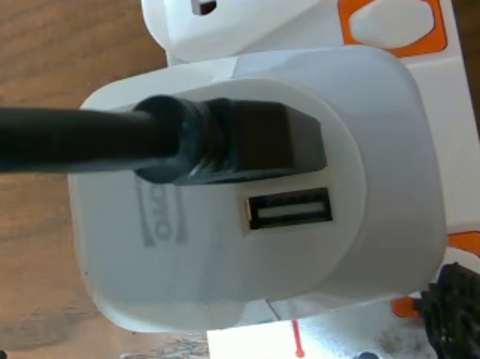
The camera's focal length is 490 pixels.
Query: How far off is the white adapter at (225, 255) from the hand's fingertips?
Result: 2.3 cm in a straight line.
